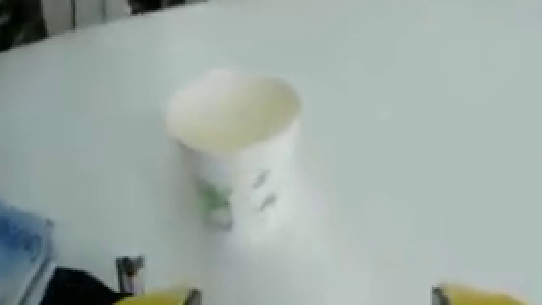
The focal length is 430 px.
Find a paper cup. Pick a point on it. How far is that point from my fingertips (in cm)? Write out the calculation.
Where the fingertips would meet: pixel (348, 281), depth ≈ 12.8 cm
Paper cup: pixel (233, 123), depth ≈ 22.6 cm
Ahead = object depth - fingertip depth = 22.6 - 12.8 = 9.8 cm
Right of the fingertips ≈ -5.3 cm
Down from the fingertips ≈ -4.6 cm
Total distance = √(ahead² + right² + down²) = √(9.8² + (-5.3)² + (-4.6)²) = 12.1 cm
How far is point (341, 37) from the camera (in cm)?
48.3
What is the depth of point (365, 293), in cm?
21.4
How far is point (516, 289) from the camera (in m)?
0.210
